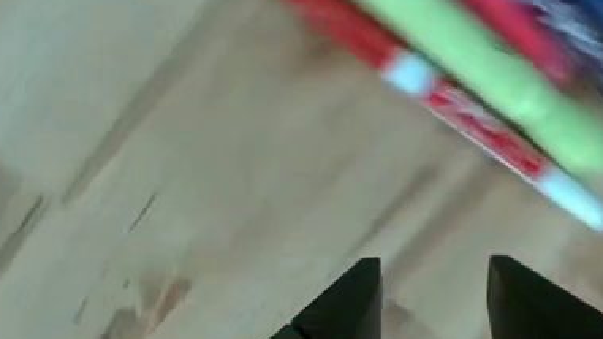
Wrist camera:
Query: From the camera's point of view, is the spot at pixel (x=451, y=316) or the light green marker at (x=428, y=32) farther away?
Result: the spot at pixel (x=451, y=316)
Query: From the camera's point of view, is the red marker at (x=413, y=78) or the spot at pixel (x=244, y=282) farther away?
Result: the spot at pixel (x=244, y=282)
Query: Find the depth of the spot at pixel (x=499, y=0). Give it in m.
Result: 0.141 meters
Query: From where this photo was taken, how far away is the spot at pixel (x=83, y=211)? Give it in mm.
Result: 170 millimeters
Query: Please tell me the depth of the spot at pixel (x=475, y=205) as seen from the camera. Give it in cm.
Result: 16.6 centimeters
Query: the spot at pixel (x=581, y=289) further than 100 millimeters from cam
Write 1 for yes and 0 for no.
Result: 1
